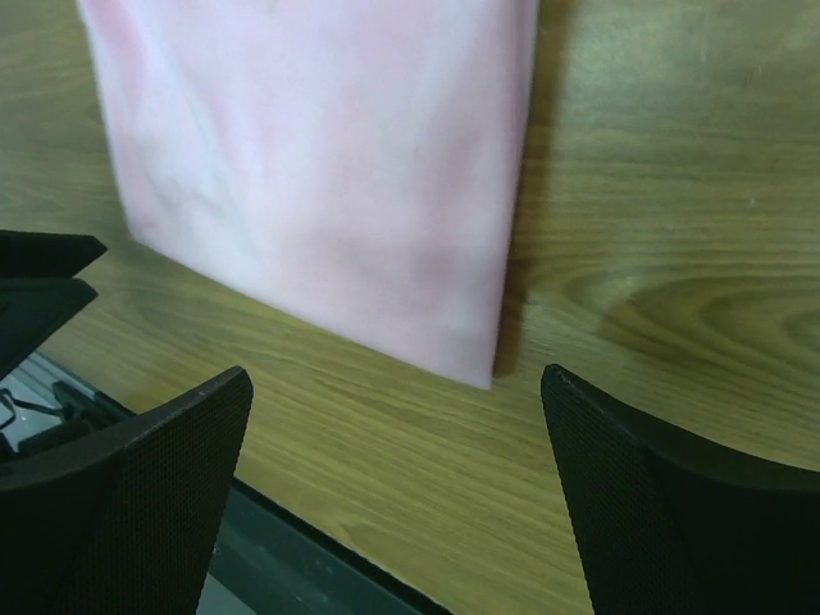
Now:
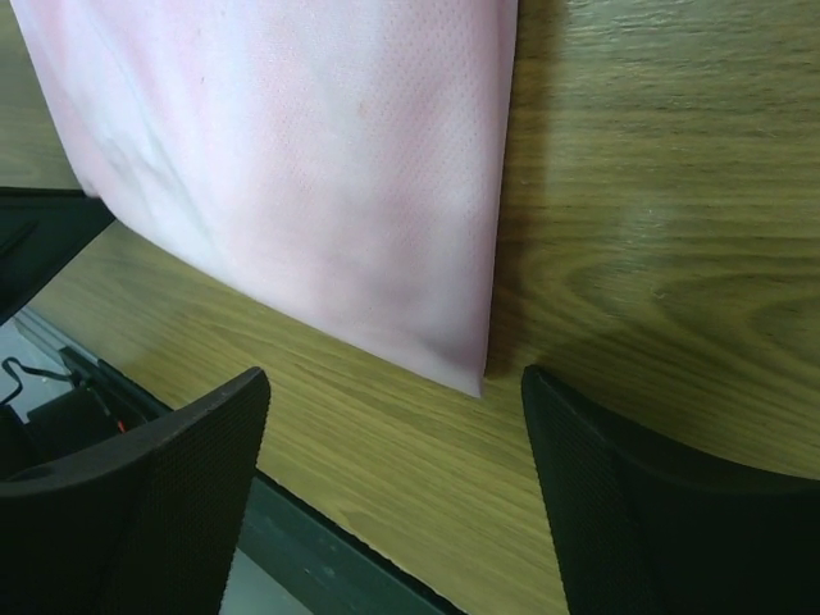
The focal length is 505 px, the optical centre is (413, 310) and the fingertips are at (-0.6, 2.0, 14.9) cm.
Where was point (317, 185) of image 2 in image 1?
[365, 213]
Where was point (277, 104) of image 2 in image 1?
[341, 148]
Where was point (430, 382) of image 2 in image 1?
[444, 381]
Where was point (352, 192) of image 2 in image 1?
[396, 219]
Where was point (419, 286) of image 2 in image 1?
[443, 292]
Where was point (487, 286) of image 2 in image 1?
[499, 293]
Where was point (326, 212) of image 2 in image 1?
[374, 235]
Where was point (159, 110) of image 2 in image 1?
[227, 151]
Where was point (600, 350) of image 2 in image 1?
[590, 346]
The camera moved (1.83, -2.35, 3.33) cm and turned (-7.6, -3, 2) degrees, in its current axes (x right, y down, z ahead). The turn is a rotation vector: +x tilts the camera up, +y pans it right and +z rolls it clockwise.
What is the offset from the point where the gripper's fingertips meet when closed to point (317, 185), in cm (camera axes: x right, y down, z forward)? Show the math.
Match in image 1: (365, 213)
Lens distortion: small
Without the rotation = (365, 213) rotated by (7.6, 3, -2) degrees = (386, 143)
Disparity in x = 386 - 317 = 69 px
Pixels from centre = 386 - 413 = -27 px
Depth = (focal length * move right - pixels from centre * move ahead) / disparity = (505 * 1.83 - (-27) * 3.33) / 69 = (924.15 - (-89.91)) / 69 = 1014.06 / 69 = 14.7 cm
Right of the camera = (x - centre x) * depth / focal length = (317 - 413) * 14.7 / 505 = -2.8 cm
Down from the camera = (y - centre y) * depth / focal length = (185 - 310) * 14.7 / 505 = -3.6 cm
From the fingertips = (right, down, depth) - fingertips = (-2.8, -3.6, 14.7) - (-0.6, 2.0, 14.9) = (-2.2, -5.6, -0.2) cm
If I closed now, would that point be between the fingertips? no
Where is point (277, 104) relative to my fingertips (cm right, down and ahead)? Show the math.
Match in image 1: (341, 148)
Lens distortion: small
Without the rotation = (341, 148) rotated by (7.6, 3, -2) degrees = (358, 74)
Disparity in x = 358 - 277 = 81 px
Pixels from centre = 358 - 413 = -55 px
Depth = (focal length * move right - pixels from centre * move ahead) / disparity = (505 * 1.83 - (-55) * 3.33) / 81 = (924.15 - (-183.15)) / 81 = 1107.3 / 81 = 13.7 cm
Right of the camera = (x - centre x) * depth / focal length = (277 - 413) * 13.7 / 505 = -3.7 cm
Down from the camera = (y - centre y) * depth / focal length = (104 - 310) * 13.7 / 505 = -5.6 cm
From the fingertips = (right, down, depth) - fingertips = (-3.7, -5.6, 13.7) - (-0.6, 2.0, 14.9) = (-3.1, -7.6, -1.2) cm
If I closed now, would that point be between the fingertips? no
